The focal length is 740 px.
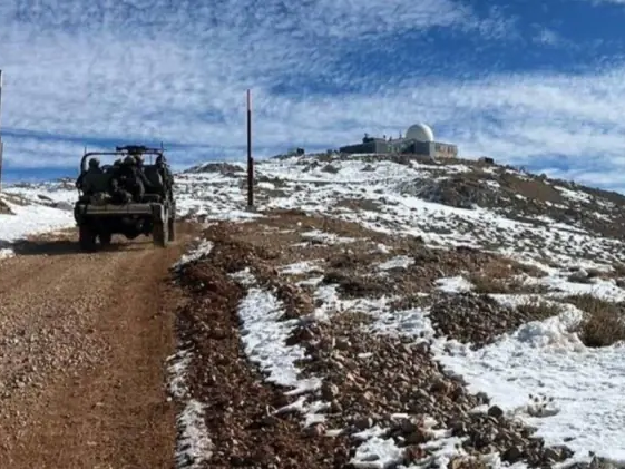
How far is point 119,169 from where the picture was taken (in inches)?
754

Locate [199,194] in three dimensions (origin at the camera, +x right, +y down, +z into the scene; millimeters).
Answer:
(-6485, -2331, 43652)

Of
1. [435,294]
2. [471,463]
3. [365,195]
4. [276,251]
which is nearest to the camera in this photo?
[471,463]

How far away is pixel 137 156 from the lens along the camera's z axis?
19.8 meters

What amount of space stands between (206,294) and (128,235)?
802 cm

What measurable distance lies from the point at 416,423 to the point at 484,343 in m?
2.74

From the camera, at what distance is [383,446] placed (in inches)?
206

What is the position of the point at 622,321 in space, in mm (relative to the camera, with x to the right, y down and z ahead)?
(3655, 1028, 8435)

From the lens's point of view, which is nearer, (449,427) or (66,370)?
(449,427)

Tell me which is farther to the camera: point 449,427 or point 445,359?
point 445,359

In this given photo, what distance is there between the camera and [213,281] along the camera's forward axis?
12213 millimetres

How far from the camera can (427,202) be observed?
47.5 meters

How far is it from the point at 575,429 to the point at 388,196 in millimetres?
42109

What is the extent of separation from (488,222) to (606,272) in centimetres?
2417

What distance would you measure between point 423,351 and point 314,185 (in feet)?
148

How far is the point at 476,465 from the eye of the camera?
15.3ft

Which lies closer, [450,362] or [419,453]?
[419,453]

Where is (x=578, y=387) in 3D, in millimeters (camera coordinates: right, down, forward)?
(2356, 1354, 6358)

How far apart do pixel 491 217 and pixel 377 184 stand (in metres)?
14.4

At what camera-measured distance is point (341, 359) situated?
23.7ft

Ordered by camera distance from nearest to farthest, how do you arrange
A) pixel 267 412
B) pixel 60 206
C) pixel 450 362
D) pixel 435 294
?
pixel 267 412 → pixel 450 362 → pixel 435 294 → pixel 60 206

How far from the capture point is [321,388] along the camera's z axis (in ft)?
21.1

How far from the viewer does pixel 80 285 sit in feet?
40.2
